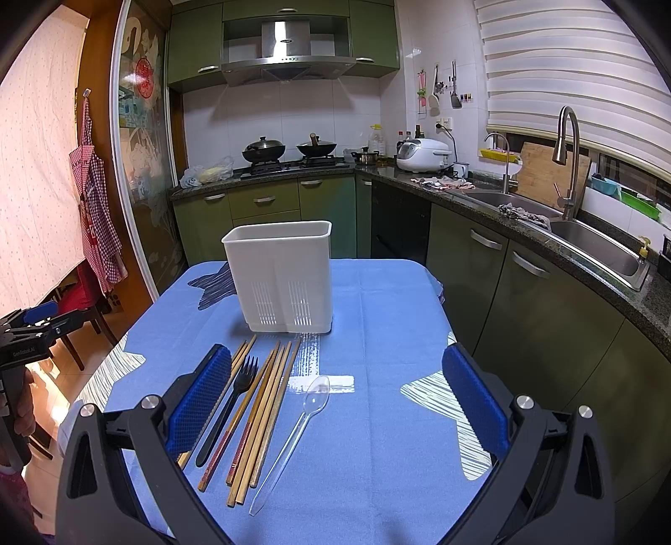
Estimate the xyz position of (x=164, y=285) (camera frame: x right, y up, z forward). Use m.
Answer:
(-0.989, -0.050, 1.276)

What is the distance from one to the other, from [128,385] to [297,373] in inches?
10.90

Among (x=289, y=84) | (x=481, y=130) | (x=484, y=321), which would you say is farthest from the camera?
(x=289, y=84)

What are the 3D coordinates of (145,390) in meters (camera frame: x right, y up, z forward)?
(-0.276, -0.166, 0.276)

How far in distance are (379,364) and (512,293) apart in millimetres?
540

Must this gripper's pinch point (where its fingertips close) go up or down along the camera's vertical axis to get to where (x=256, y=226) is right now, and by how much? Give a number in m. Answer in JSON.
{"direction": "up", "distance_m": 0.111}

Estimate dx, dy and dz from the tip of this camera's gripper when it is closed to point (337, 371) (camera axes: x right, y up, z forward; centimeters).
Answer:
(0.4, -8.7, 19.5)

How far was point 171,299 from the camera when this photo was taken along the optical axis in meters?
0.49

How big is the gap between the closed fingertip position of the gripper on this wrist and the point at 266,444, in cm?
19.0

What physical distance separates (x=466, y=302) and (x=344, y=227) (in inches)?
47.25

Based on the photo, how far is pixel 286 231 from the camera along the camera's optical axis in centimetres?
36.5

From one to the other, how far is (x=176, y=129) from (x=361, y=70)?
61.21 inches

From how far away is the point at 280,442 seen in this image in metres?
0.23

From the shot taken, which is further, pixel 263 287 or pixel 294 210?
pixel 294 210

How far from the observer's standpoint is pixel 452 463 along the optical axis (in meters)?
0.19

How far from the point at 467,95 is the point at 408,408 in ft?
5.49

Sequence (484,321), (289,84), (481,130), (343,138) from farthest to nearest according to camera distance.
(343,138)
(289,84)
(481,130)
(484,321)

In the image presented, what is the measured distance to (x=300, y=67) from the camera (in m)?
1.39

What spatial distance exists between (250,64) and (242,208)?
1.03 m

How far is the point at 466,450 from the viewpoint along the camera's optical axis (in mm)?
202

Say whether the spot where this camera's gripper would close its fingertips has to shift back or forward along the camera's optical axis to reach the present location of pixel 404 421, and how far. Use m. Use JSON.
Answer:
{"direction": "forward", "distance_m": 0.120}

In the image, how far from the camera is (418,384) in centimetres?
29.4

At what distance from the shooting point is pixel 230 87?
1.58 meters

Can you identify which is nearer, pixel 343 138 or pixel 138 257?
pixel 138 257

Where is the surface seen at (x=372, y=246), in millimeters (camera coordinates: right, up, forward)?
(251, 201, 1663)

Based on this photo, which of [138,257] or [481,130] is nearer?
[138,257]

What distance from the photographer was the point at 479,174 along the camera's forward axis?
3.928ft
